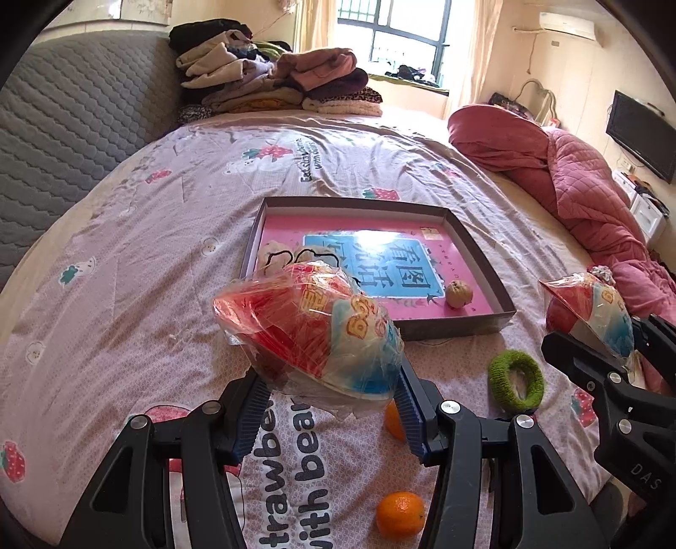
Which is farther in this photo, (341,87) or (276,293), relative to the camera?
(341,87)

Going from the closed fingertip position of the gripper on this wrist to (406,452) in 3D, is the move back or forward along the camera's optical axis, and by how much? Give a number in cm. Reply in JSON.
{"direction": "forward", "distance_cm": 4.3}

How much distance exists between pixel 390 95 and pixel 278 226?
9.055 feet

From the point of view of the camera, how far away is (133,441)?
51 mm

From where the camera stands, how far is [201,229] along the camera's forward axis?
337 mm

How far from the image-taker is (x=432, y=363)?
23.3 centimetres

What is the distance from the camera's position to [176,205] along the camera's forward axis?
373 mm

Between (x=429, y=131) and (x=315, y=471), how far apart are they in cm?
118.2

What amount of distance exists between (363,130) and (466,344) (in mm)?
770

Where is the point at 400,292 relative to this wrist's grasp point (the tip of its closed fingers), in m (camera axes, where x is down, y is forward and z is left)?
(-0.031, 0.161, -0.076)

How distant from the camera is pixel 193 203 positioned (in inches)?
14.97

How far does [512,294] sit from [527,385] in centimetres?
14.5

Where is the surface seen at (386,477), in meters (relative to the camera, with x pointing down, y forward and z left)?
(0.144, 0.160, -0.040)

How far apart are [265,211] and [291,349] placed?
332mm

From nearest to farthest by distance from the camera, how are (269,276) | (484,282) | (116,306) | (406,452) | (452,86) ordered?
1. (269,276)
2. (406,452)
3. (116,306)
4. (484,282)
5. (452,86)

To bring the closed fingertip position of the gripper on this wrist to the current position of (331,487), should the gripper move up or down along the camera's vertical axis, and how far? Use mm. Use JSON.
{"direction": "down", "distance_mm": 112}

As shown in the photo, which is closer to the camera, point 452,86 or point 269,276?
point 269,276

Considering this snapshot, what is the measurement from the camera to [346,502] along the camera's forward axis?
5.68 inches

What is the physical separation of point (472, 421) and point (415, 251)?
1.005 ft

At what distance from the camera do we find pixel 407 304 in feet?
0.922

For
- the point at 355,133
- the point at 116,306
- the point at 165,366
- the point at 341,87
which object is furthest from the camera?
the point at 341,87

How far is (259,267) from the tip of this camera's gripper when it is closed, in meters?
0.115

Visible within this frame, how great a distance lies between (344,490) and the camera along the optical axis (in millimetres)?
153

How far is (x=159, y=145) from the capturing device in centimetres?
57.7

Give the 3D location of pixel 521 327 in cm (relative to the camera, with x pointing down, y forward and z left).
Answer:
(4.9, 27.4, -24.5)

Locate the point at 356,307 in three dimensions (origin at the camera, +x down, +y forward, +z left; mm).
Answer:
(6, 86, -8)

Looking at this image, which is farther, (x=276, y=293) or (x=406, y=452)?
(x=406, y=452)
